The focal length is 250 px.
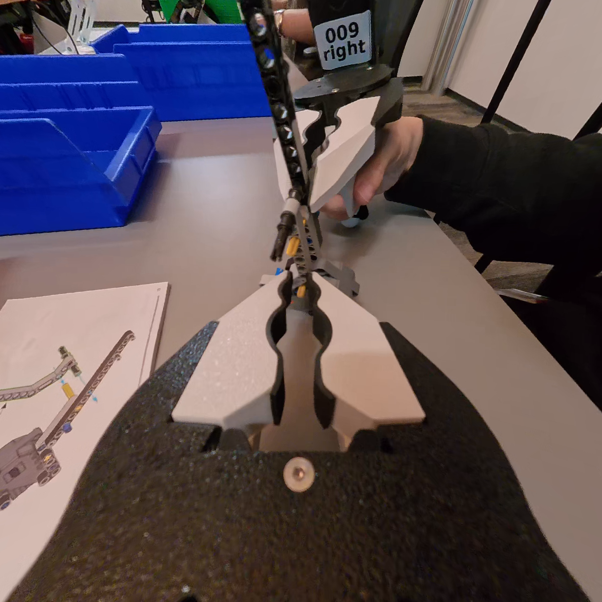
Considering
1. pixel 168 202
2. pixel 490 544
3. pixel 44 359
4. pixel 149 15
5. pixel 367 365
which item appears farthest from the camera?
pixel 149 15

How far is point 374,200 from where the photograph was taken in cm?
31.0

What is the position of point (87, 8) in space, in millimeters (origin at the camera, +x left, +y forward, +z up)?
(601, 711, 824)

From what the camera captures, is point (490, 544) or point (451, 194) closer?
point (490, 544)

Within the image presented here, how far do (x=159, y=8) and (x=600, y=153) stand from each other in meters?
2.930

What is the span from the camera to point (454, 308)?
214 mm

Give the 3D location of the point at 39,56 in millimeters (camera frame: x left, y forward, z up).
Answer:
(308, 297, 287)

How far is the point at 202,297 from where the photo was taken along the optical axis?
0.712 feet

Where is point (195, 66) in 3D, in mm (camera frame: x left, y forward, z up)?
(171, 411, 381)

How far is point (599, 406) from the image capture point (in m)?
0.200

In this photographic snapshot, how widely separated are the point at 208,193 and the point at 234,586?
34.7cm

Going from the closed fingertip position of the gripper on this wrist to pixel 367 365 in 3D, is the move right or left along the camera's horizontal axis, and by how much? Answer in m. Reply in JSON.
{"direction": "right", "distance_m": 0.021}

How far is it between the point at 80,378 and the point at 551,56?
336.7cm

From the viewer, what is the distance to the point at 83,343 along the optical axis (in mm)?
188

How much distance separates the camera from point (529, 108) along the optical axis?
2178 mm

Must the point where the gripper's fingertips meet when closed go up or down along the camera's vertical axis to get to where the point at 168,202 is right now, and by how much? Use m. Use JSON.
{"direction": "up", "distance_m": 0.104}

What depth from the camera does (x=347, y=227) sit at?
0.278 m

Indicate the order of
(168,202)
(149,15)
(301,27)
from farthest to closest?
(149,15) → (301,27) → (168,202)

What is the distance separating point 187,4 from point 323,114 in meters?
0.886

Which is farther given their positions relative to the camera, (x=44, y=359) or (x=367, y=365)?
(x=44, y=359)

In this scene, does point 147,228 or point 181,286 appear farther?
point 147,228

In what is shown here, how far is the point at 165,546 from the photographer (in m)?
0.041

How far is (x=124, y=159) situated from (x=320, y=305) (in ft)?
0.929

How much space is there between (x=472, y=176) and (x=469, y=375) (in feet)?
0.595

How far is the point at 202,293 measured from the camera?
219mm

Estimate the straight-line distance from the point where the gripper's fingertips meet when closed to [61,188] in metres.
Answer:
0.244

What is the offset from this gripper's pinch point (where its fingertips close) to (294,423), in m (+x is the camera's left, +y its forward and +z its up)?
(0.004, 0.006, -0.091)
